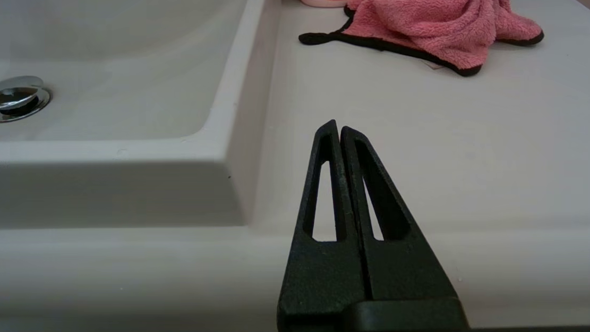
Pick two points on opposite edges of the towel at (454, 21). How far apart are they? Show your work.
Actual span: about 20.0 cm
Opposite edges: (350, 0), (543, 39)
Span in pixels = sqrt((543 - 350)^2 + (39 - 0)^2) = 197 px
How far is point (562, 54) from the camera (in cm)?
32.2
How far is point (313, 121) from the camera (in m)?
0.26
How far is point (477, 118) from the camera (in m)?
0.26
